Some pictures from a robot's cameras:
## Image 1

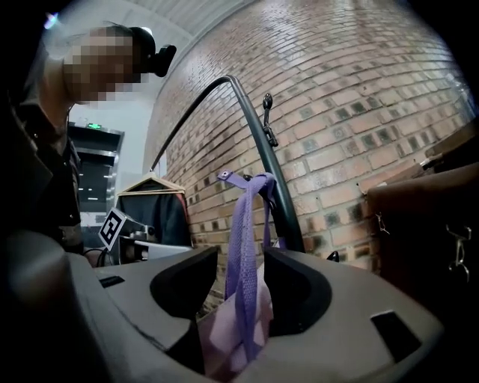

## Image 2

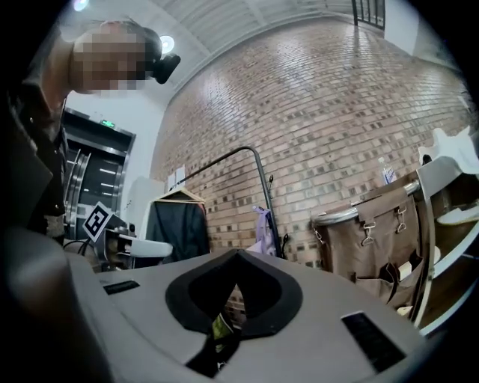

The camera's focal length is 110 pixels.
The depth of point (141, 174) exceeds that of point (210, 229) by 110.4 centimeters.
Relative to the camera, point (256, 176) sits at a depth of 85.9 centimeters.
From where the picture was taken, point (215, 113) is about 131.2 centimeters away.
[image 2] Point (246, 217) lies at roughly 84.5 centimeters from the camera.
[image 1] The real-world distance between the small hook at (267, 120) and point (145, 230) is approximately 31.7 centimeters.
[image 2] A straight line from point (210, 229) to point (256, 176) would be 63.4 centimeters long.
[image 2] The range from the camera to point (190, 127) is 159.2 centimeters.
